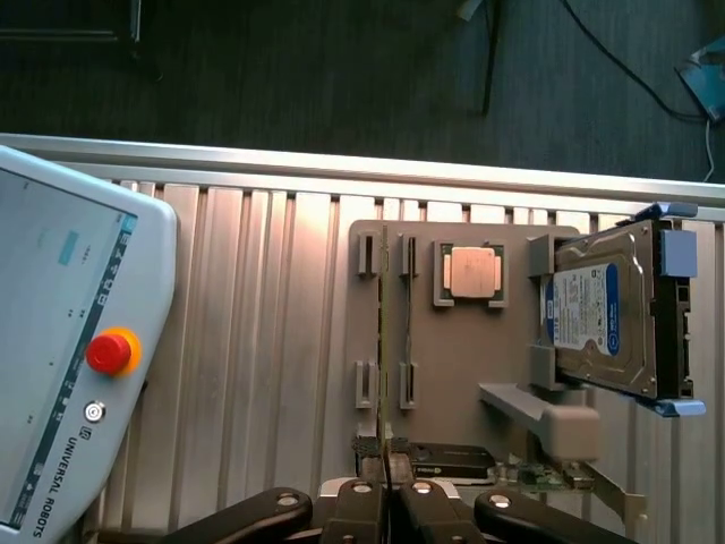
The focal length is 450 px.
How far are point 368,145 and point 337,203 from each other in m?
0.927

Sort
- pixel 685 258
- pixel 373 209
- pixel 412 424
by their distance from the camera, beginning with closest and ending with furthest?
1. pixel 685 258
2. pixel 412 424
3. pixel 373 209

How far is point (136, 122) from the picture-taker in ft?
4.128

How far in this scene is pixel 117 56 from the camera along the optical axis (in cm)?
127.9

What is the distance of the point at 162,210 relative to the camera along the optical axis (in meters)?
0.358

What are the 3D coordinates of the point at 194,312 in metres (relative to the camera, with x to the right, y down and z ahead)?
(-0.148, 0.031, 0.393)

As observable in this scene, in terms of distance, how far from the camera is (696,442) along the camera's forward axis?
39.8 cm

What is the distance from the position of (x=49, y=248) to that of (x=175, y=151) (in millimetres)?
133

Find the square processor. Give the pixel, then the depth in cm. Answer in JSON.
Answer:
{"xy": [472, 272], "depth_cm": 38.1}

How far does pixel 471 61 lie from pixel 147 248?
1.259 m

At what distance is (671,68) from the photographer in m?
1.365

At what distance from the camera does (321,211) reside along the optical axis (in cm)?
40.5

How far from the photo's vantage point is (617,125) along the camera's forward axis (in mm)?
1332

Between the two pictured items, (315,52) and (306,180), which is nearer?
(306,180)

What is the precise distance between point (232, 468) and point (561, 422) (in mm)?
273

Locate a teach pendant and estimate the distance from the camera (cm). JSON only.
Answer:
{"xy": [68, 363], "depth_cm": 35.4}

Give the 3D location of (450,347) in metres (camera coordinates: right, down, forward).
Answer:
(0.077, 0.061, 0.388)

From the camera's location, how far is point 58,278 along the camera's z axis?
14.15 inches

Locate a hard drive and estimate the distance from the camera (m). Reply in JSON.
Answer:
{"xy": [606, 305], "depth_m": 0.288}

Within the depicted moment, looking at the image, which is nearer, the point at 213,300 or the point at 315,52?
the point at 213,300
